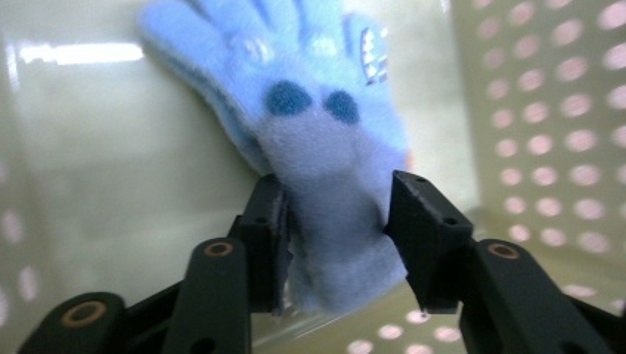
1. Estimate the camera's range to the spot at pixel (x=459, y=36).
Looks like 173 mm.
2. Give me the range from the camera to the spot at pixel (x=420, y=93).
Looks like 166 mm.
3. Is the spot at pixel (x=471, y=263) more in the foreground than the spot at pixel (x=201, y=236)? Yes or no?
yes
